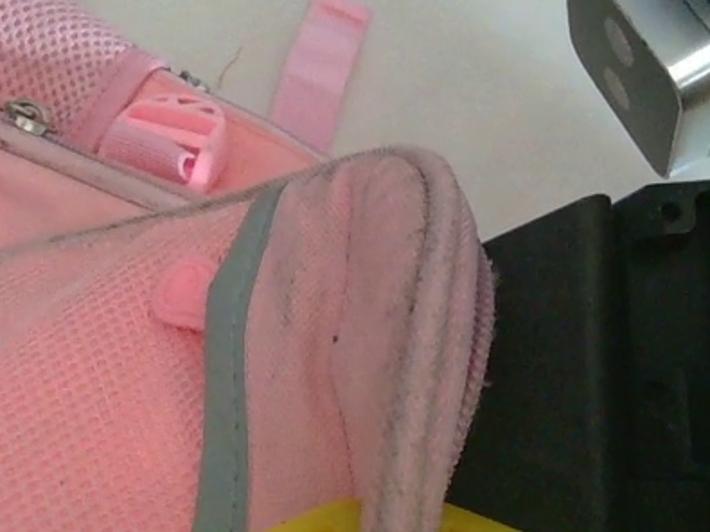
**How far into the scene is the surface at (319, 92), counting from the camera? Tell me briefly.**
Estimated at 294 millimeters.

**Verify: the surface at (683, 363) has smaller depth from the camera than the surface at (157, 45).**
yes

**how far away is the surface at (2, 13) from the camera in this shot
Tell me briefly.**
Somewhere near 217 millimeters.

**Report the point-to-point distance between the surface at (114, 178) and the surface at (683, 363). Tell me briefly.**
About 166 millimeters.

